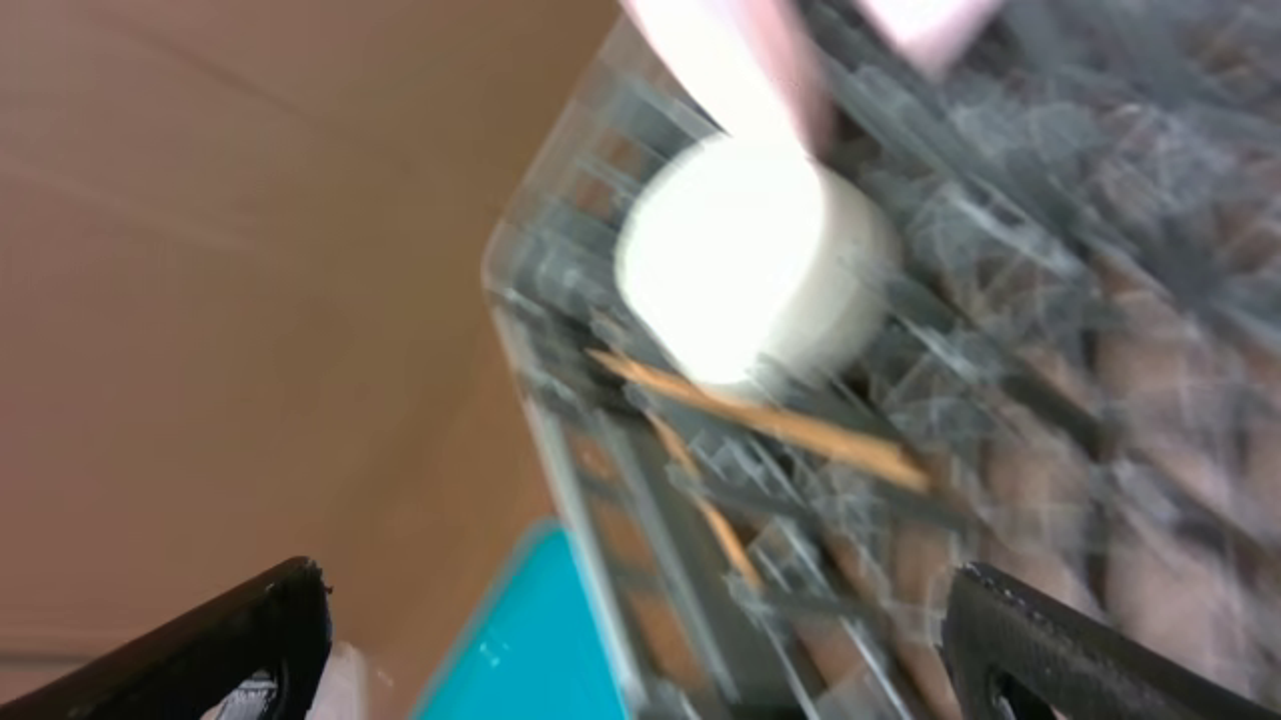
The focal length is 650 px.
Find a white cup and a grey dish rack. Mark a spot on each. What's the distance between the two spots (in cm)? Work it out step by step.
White cup: pixel (757, 243), depth ≈ 25.9 cm
Grey dish rack: pixel (1055, 169), depth ≈ 25.6 cm
Gap across the image ≈ 12.2 cm
Depth gap = 25.9 - 25.6 = 0.3 cm
Straight-line distance = √(gap across the image² + depth gap²) = √(12.2² + 0.3²) = 12.2 cm
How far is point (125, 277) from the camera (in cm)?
56.8
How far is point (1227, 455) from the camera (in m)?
0.195
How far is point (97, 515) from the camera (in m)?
0.705
